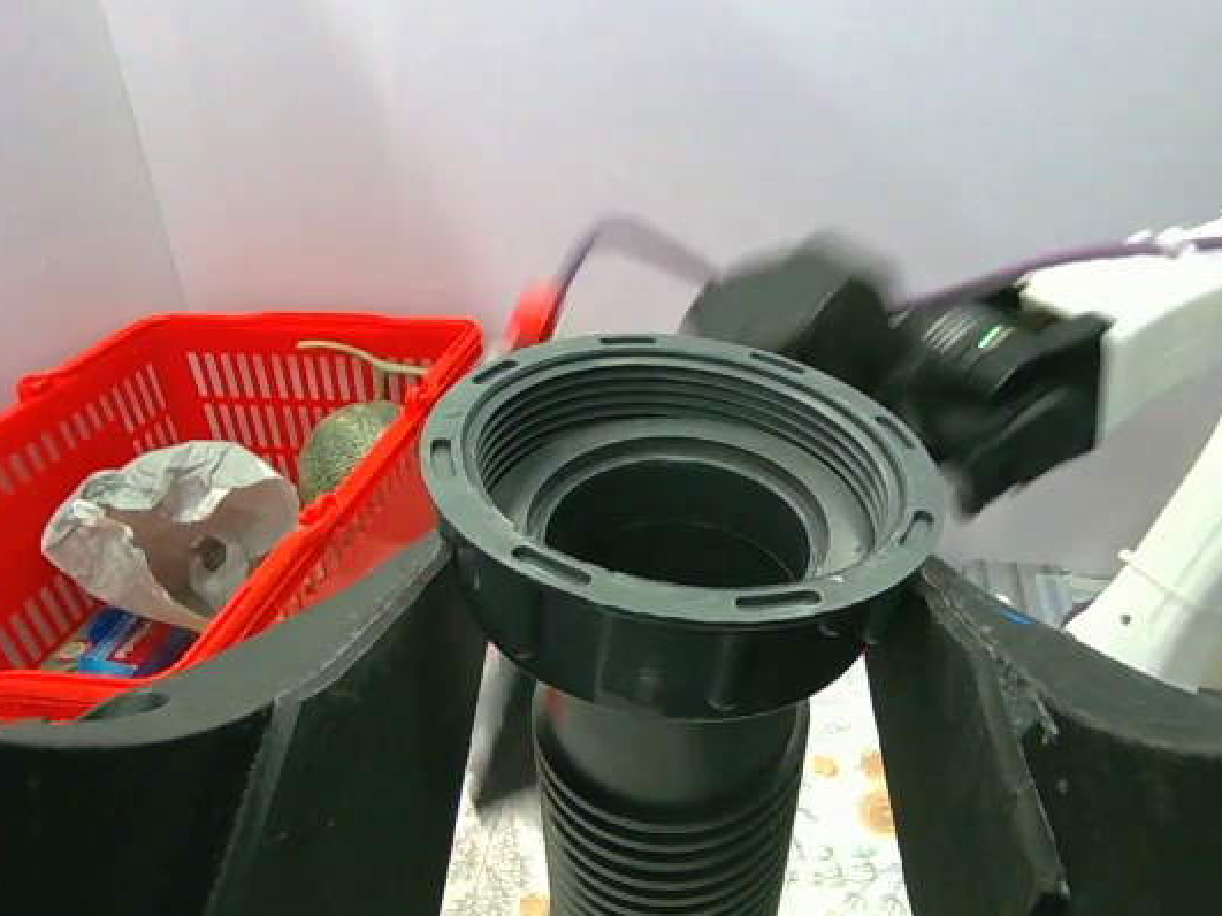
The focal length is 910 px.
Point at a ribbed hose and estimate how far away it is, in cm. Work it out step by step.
Position in the image: (666, 880)
Endpoints: (546, 833), (790, 833)
Size in pixels = 790 - 546 = 244 px
Actual size ~ 3.7 cm
Depth = focal length * actual size / size in pixels = 910 * 3.7 / 244 = 13.8 cm
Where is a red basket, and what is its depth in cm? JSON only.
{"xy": [180, 376], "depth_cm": 81.3}
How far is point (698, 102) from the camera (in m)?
0.68
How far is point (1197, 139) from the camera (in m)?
0.64
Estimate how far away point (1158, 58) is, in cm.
61.5
